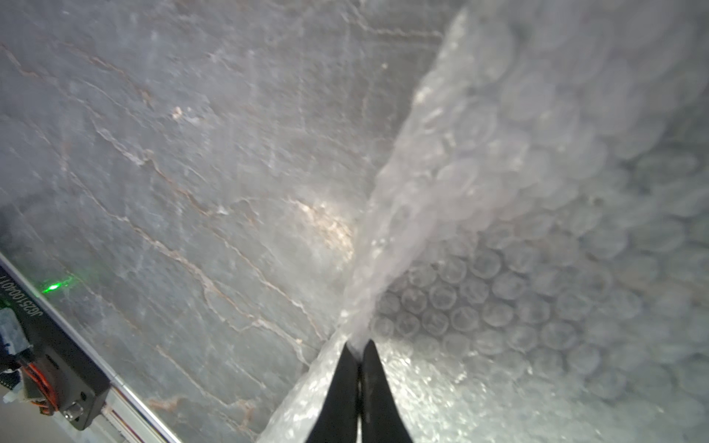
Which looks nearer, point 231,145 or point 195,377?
point 231,145

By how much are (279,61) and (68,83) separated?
124 millimetres

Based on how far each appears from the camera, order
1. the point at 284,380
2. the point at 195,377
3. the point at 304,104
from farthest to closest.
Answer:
the point at 195,377, the point at 284,380, the point at 304,104

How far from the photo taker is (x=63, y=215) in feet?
0.506

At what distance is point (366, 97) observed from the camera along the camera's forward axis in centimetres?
8.4

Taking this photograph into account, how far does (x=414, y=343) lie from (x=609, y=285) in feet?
0.205

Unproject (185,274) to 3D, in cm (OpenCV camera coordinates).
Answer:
(-9.2, 2.9, 13.3)

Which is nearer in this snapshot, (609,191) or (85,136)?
(609,191)

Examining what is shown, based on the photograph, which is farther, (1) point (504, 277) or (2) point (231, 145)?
(2) point (231, 145)

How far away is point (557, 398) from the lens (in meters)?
0.084

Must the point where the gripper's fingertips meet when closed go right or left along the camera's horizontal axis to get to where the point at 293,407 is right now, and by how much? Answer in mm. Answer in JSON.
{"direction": "left", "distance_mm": 34}

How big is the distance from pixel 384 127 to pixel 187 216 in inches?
4.12

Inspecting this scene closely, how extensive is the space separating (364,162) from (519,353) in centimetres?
8.1

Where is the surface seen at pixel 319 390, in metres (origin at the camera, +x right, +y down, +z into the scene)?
(-0.018, 0.078, 0.120)

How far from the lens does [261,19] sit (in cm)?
8.9

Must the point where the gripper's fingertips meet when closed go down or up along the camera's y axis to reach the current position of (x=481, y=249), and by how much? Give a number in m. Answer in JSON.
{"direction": "up", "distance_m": 0.041}

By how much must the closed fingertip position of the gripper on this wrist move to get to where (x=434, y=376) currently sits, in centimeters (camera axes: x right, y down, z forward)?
(3.0, 0.7, 0.1)

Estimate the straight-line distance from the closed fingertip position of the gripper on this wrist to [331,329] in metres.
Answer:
0.021

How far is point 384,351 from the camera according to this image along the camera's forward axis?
10.0 cm

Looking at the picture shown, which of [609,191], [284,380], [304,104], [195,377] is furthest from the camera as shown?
[195,377]

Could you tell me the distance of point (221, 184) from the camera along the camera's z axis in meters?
0.112

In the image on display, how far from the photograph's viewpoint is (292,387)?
0.129 metres

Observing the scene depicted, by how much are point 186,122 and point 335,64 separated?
73mm

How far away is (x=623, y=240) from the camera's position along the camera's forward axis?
69 millimetres

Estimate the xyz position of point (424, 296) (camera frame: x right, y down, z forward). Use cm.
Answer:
(2.5, 2.8, 9.1)

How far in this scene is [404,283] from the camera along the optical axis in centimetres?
9.2
